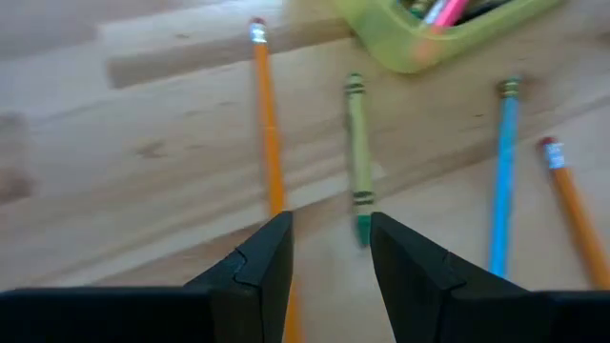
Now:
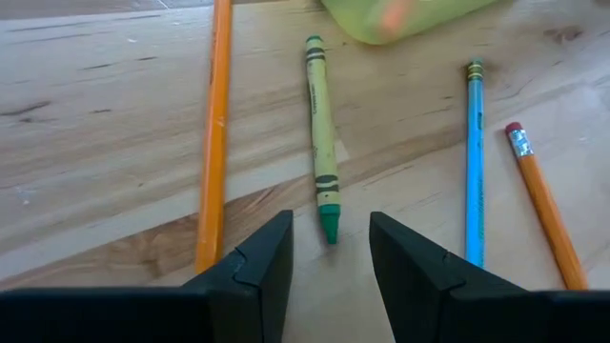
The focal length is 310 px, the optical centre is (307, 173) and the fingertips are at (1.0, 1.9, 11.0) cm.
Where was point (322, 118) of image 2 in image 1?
[360, 143]
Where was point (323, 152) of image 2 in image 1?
[360, 172]
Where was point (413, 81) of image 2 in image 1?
[447, 102]
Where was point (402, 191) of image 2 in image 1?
[432, 203]
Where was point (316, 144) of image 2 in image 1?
[355, 165]
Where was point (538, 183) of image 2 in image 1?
[570, 192]
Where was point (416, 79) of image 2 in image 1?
[450, 100]
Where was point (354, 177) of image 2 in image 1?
[387, 192]
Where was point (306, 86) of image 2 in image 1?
[347, 117]
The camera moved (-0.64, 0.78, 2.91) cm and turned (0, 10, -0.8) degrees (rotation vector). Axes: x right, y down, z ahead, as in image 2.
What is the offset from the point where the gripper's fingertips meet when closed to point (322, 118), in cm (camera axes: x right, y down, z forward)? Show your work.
Match in image 1: (360, 143)
Lens distortion: small
With the camera's turn undone = (360, 143) rotated by (0, -10, 0.8) degrees = (306, 144)
Parallax in y = 144 - 118 = 26 px
Pixels from centre = 144 - 173 = -29 px
Depth = (focal length * move down - pixels from centre * move ahead) / parallax = (310 * 0.78 - (-29) * 2.91) / 26 = (241.8 - (-84.39)) / 26 = 326.19 / 26 = 12.5 cm
Right of the camera = (x - centre x) * depth / focal length = (322 - 307) * 12.5 / 310 = 0.6 cm
Down from the camera = (y - centre y) * depth / focal length = (118 - 173) * 12.5 / 310 = -2.2 cm
From the fingertips = (right, down, depth) - fingertips = (0.6, -2.2, 12.5) - (1.0, 1.9, 11.0) = (-0.4, -4.1, 1.5) cm
Between the fingers? no
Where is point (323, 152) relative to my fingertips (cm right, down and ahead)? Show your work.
Match in image 1: (360, 172)
Lens distortion: small
With the camera's turn undone = (360, 172) rotated by (0, -10, 0.8) degrees = (305, 172)
Parallax in y = 172 - 152 = 20 px
Pixels from centre = 172 - 173 = -1 px
Depth = (focal length * move down - pixels from centre * move ahead) / parallax = (310 * 0.78 - (-1) * 2.91) / 20 = (241.8 - (-2.91)) / 20 = 244.71 / 20 = 12.2 cm
Right of the camera = (x - centre x) * depth / focal length = (323 - 307) * 12.2 / 310 = 0.6 cm
Down from the camera = (y - centre y) * depth / focal length = (152 - 173) * 12.2 / 310 = -0.8 cm
From the fingertips = (right, down, depth) - fingertips = (0.6, -0.8, 12.2) - (1.0, 1.9, 11.0) = (-0.4, -2.7, 1.2) cm
Between the fingers? no
